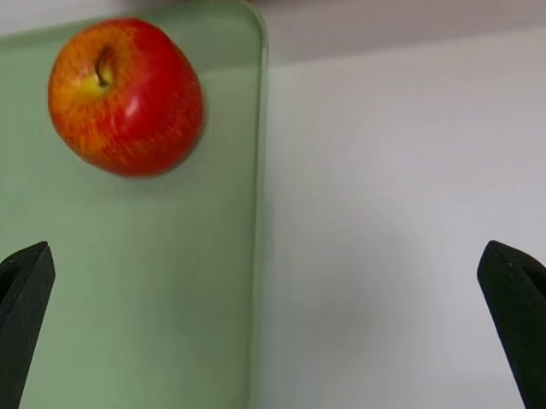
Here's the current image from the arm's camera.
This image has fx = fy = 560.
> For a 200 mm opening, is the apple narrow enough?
yes
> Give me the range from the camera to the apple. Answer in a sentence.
The depth at the apple is 267 mm.
